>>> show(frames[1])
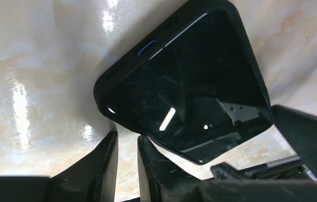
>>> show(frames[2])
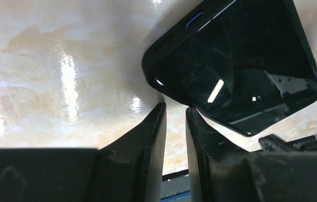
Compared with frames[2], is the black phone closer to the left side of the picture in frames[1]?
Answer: yes
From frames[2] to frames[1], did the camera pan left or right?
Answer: right
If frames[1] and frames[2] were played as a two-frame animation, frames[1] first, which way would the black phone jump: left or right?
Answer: right
